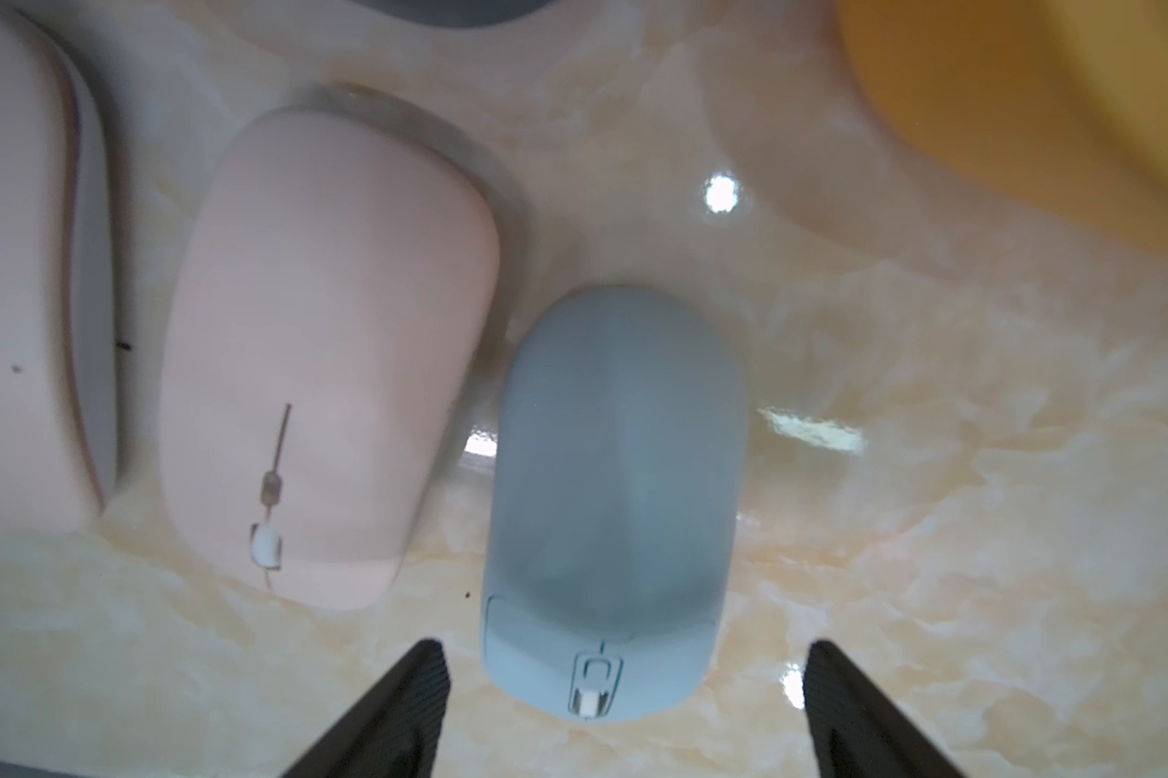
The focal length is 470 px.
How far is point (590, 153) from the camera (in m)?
0.102
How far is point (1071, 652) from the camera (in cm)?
14.7
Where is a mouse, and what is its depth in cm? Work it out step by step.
Location: (607, 498)
Edges: (493, 493), (736, 517)
Size in pixels = sqrt((736 - 493)^2 + (517 - 493)^2) = 244 px
Real size ≈ 5.4 cm
Depth = focal length * real size / size in pixels = 470 * 5.4 / 244 = 10.4 cm
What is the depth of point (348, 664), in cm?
14.4
